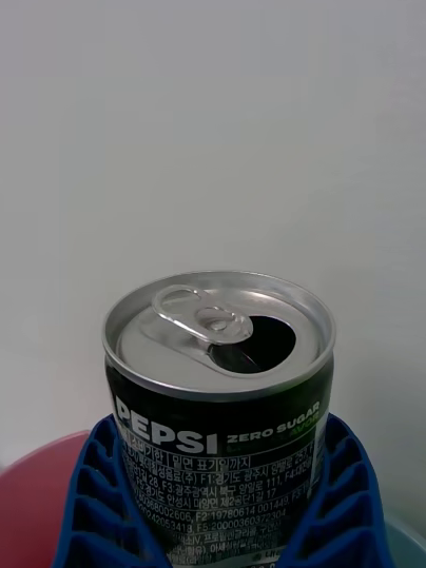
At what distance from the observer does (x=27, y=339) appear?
0.389 metres

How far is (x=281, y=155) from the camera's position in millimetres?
166

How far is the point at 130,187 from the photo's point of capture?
223 millimetres

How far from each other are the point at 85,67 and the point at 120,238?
0.091 meters

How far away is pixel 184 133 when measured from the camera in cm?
18.8

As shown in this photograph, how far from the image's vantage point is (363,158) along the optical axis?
0.148m

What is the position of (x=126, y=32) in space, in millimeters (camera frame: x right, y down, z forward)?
(-39, -113, 184)

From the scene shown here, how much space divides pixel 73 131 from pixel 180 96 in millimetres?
80

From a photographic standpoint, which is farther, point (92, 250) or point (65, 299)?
point (65, 299)

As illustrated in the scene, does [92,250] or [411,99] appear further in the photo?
[92,250]

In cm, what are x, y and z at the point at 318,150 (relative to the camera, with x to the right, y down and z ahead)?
(4.0, -5.1, 15.6)

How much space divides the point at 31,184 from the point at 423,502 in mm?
296

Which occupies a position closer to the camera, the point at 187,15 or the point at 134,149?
the point at 187,15

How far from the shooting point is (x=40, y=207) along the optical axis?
0.280m

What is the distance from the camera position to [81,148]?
0.232 meters

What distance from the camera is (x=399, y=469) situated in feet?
0.660

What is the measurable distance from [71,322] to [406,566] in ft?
0.865

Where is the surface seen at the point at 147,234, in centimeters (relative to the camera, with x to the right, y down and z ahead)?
(-3.7, -2.8, 23.1)

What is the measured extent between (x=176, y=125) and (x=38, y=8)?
0.328ft

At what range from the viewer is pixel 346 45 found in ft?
0.449

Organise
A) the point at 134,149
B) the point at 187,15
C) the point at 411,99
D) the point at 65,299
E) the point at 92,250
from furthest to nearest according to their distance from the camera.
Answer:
the point at 65,299 → the point at 92,250 → the point at 134,149 → the point at 187,15 → the point at 411,99

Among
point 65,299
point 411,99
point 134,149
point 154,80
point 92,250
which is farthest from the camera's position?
point 65,299

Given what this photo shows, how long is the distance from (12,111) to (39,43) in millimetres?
53
